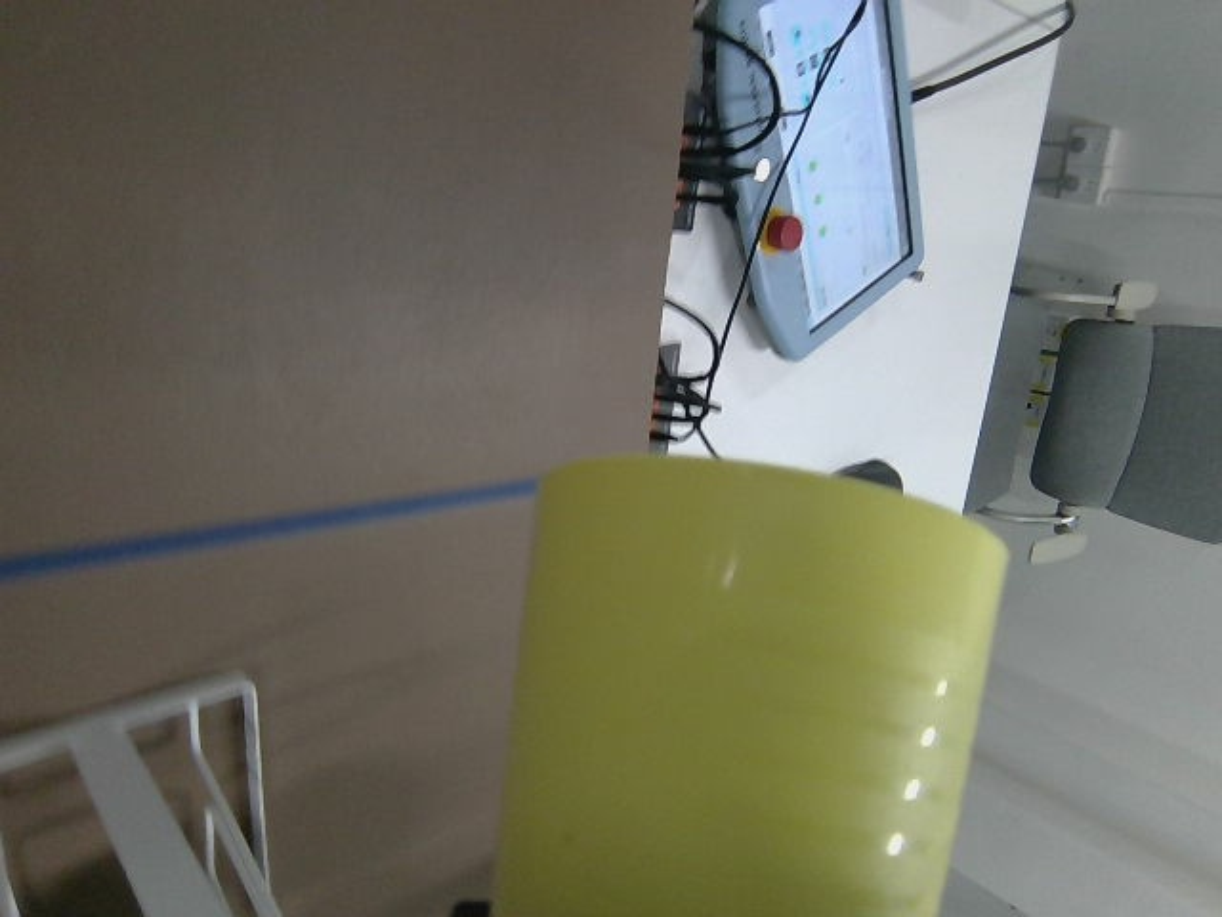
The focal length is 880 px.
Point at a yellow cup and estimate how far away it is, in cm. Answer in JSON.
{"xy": [753, 663], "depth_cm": 11.2}
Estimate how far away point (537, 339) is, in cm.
47.1
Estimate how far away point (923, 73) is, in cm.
82.0
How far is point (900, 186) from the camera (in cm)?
79.5
